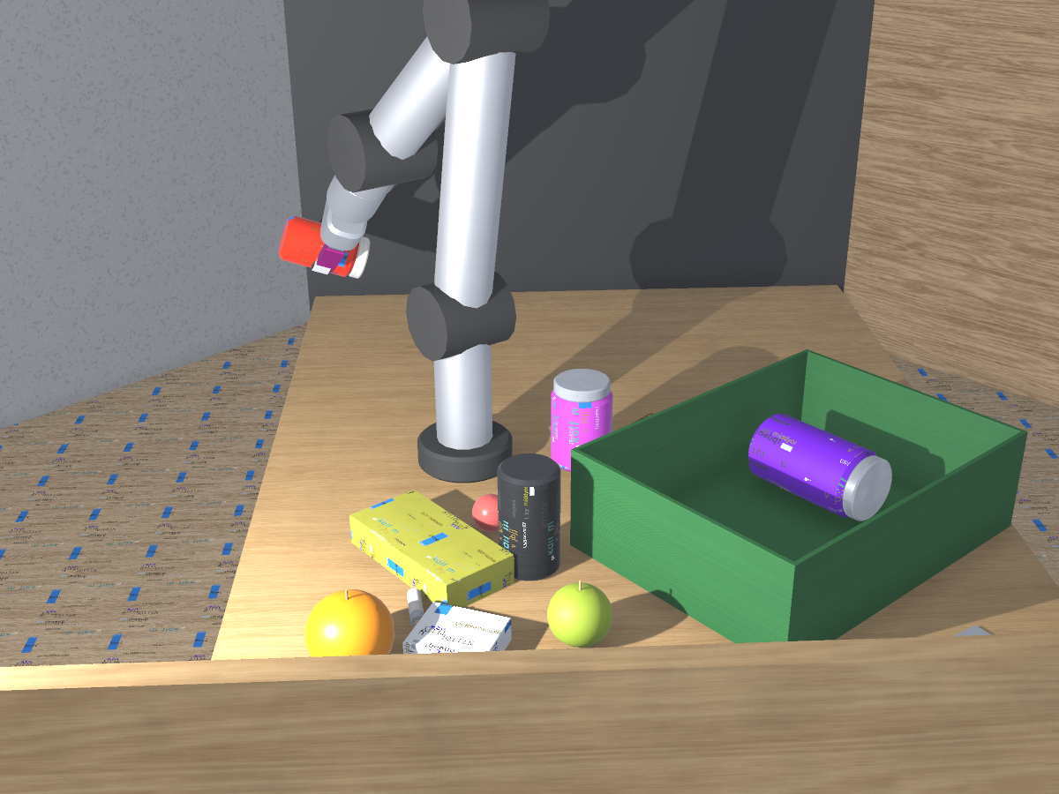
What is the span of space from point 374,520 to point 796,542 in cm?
46.4

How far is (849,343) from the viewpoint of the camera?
1923 millimetres

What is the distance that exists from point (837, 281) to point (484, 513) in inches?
37.96

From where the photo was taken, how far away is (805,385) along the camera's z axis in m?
1.621

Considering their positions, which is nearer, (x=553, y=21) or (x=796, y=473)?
(x=796, y=473)

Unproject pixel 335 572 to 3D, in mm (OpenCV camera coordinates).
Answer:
(-207, 188, 1379)

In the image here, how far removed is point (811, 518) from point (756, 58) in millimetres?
831

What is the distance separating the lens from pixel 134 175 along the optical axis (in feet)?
12.431

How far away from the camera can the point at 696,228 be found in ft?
6.854

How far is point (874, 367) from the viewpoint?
184.5cm

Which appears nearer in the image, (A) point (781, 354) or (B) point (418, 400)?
(B) point (418, 400)

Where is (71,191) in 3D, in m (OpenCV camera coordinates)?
(-1.301, -0.583, 3.661)

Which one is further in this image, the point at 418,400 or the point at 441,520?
the point at 418,400

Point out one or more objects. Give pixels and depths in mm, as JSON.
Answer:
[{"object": "box", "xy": [457, 631], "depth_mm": 1237}]

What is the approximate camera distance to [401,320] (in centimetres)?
201.4

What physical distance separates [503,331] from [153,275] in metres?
2.692

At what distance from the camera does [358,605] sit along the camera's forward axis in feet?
3.911

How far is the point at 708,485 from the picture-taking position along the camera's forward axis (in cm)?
153.6
